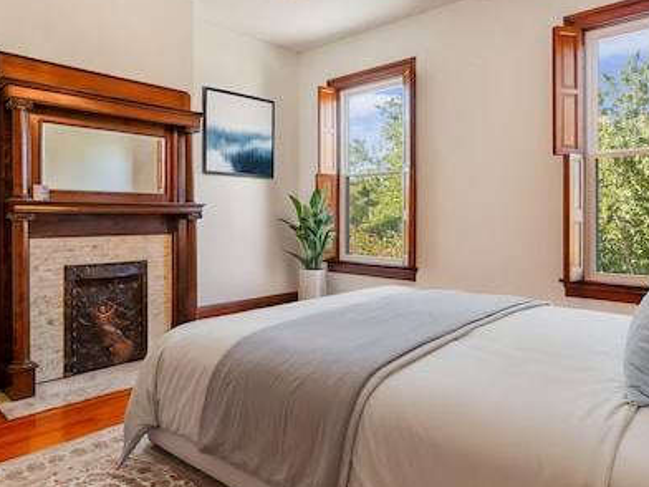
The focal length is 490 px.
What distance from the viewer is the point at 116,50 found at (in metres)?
3.59

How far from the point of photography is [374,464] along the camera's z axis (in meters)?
1.35

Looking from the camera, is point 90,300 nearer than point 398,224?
Yes

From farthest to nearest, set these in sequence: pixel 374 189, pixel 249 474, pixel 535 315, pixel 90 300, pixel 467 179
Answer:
1. pixel 374 189
2. pixel 467 179
3. pixel 90 300
4. pixel 535 315
5. pixel 249 474

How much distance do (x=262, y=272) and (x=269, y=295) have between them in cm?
26

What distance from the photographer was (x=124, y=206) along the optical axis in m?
3.37

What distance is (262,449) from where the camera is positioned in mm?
1575

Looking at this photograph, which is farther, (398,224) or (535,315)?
(398,224)

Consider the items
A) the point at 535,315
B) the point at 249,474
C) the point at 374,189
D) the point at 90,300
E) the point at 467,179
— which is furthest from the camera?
the point at 374,189

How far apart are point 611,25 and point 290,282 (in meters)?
3.63

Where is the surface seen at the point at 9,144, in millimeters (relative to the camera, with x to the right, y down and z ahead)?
(-1968, -615, 2934)

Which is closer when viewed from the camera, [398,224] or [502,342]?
[502,342]

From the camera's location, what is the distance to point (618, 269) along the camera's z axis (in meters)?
3.60

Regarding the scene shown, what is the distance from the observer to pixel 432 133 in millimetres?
4364

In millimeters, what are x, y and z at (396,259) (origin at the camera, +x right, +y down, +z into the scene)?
(673, 142, 4753)

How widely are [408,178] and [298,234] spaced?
124 cm

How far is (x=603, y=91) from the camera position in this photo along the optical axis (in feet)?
11.9

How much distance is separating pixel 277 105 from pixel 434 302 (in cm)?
343

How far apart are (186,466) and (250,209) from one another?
3.15 metres

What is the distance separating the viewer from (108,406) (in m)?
2.83

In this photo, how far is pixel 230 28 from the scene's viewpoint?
4686 millimetres

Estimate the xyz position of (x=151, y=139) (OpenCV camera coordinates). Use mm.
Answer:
(-1348, -806, 3717)

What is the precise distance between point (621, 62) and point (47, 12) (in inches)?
158
